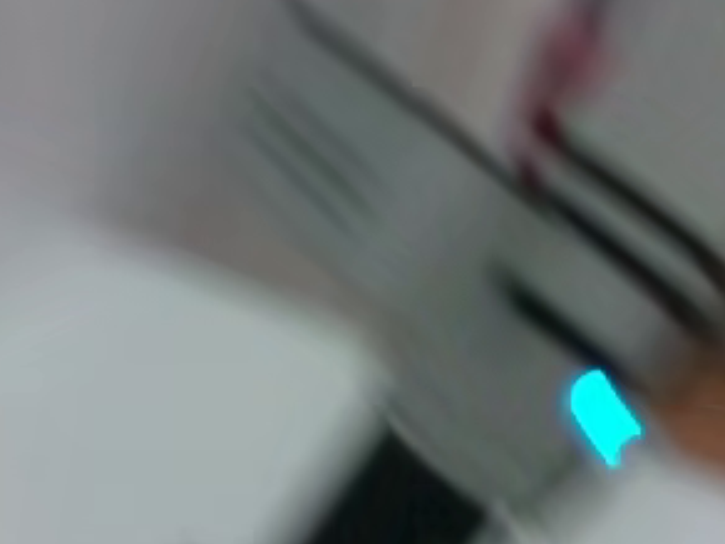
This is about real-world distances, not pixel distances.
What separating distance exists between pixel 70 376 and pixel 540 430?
1.241 feet

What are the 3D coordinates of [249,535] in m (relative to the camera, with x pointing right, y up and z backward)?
(-0.046, -0.107, -0.608)

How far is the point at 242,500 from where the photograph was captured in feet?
2.071

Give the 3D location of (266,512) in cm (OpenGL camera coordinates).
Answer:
(-4.0, -10.1, -62.9)

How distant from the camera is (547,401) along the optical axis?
0.349 metres

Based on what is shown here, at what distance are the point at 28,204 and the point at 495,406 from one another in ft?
1.516

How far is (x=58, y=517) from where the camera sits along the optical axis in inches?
22.64

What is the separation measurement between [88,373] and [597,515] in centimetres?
25.0

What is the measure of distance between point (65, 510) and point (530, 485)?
0.278 metres

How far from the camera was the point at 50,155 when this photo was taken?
0.774 meters

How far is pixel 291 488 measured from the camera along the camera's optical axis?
0.653m

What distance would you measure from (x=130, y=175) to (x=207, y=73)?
105mm

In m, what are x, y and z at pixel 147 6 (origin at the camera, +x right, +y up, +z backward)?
(-0.118, 0.146, -0.836)

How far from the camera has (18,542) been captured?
1.809 ft

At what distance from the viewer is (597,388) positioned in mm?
346

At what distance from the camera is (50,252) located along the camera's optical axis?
80.8 centimetres

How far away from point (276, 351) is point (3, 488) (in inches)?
8.76

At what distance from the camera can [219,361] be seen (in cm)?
74.8
